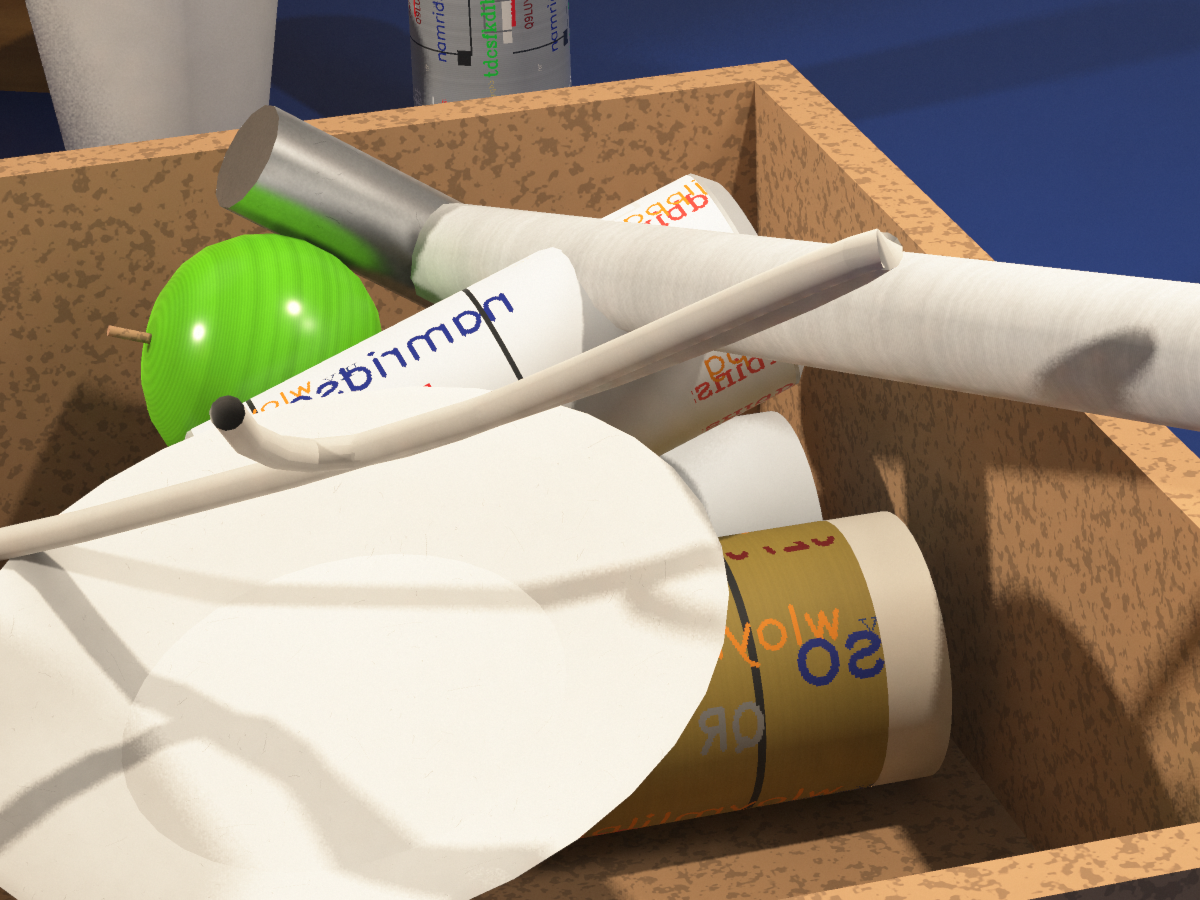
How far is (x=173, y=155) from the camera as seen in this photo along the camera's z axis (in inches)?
35.43

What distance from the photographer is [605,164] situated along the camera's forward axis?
3.062 feet

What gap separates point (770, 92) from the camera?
92.7 centimetres

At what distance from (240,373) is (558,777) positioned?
0.561 ft

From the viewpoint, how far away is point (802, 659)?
0.799 metres

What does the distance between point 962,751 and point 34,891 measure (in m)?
0.257

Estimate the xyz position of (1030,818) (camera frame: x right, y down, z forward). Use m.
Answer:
(0.097, 0.083, 0.813)

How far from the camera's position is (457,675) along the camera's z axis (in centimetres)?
73.1

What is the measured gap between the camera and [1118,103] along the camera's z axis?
4.133 ft

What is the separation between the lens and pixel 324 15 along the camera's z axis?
1.377 metres

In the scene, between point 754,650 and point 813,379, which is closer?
point 754,650

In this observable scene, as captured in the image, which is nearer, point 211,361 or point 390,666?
point 390,666

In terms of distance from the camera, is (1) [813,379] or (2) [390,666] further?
(1) [813,379]

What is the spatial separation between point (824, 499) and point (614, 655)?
0.721 feet

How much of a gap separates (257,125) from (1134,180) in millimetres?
425

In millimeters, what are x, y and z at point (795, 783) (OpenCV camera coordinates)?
(44, 75, 812)

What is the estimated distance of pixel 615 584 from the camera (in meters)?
0.733

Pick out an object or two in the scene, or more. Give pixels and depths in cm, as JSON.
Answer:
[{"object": "hammer", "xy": [671, 268], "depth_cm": 75.3}]
